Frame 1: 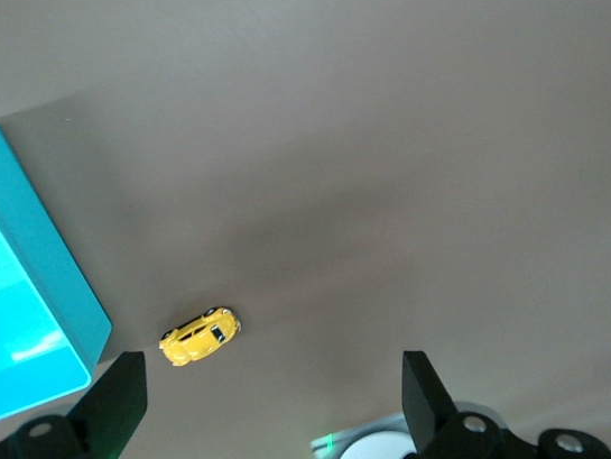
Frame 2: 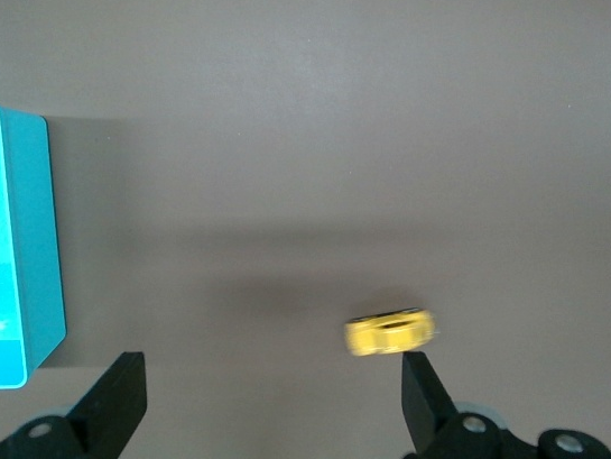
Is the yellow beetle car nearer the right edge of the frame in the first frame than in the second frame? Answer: no
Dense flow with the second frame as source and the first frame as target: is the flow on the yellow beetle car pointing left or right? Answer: left
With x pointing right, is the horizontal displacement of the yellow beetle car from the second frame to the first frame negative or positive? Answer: negative
